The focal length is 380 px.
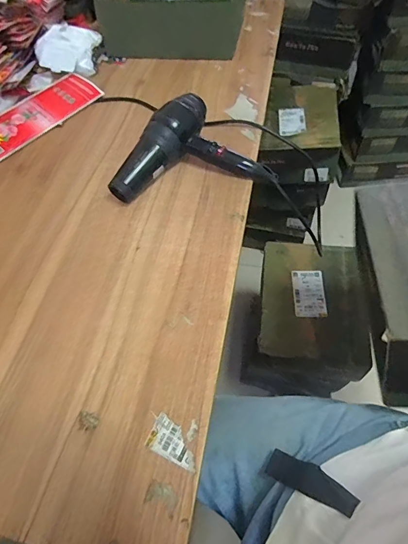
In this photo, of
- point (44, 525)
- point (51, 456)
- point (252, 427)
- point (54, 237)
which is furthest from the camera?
point (54, 237)

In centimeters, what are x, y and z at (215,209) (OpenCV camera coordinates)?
(2.1, -10.9, 65.0)

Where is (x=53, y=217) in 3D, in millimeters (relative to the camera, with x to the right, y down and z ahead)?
(-263, -95, 655)

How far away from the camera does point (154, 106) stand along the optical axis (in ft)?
2.702

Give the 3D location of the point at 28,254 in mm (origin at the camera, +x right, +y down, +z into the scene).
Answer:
(-288, -29, 616)

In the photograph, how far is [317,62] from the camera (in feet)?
4.070

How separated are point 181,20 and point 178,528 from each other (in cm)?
101.2

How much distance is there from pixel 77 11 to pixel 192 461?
1186 mm

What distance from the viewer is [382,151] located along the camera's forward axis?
4.910 feet

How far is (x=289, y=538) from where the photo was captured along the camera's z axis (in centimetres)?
35.1

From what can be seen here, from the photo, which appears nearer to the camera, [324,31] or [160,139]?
[160,139]

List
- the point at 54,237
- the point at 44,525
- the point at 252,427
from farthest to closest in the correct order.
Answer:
the point at 54,237, the point at 252,427, the point at 44,525

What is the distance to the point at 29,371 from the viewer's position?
508 millimetres

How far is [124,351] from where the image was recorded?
1.687 feet

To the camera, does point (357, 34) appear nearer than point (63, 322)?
No

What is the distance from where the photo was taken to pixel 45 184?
69.8 cm

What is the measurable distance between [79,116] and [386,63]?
1004 mm

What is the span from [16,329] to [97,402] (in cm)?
17.4

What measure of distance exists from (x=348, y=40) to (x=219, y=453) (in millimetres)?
1234

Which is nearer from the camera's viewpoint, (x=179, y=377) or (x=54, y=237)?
(x=179, y=377)

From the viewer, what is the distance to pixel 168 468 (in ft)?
1.425

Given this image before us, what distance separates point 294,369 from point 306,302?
164mm

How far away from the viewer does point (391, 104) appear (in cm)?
133.2
